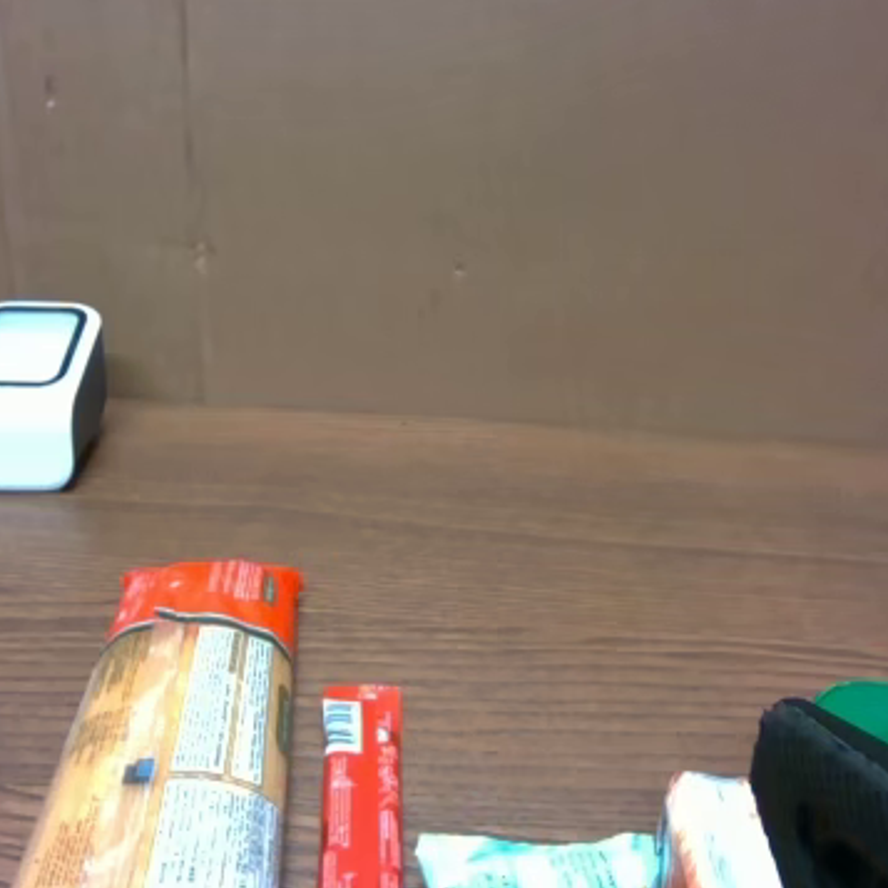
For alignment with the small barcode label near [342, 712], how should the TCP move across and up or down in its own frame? Left by 0.013 metres; down by 0.174 metres.
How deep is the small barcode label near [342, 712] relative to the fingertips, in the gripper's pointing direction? About 0.188 metres.
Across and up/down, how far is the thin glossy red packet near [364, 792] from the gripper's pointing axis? Left by 0.003 metres; down by 0.171 metres.
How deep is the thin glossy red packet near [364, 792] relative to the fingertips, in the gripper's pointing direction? About 0.145 metres.
